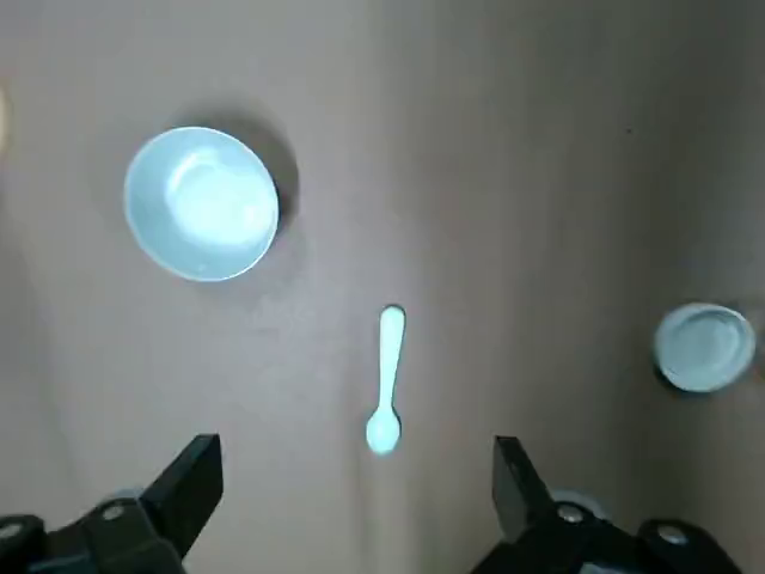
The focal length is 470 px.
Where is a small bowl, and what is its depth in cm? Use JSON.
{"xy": [201, 203], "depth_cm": 40.0}
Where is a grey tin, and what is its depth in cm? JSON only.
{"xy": [704, 347], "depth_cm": 43.6}
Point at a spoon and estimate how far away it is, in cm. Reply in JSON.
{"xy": [385, 380], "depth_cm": 45.1}
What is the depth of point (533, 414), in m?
0.462
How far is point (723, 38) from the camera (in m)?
0.367
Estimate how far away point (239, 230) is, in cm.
40.7
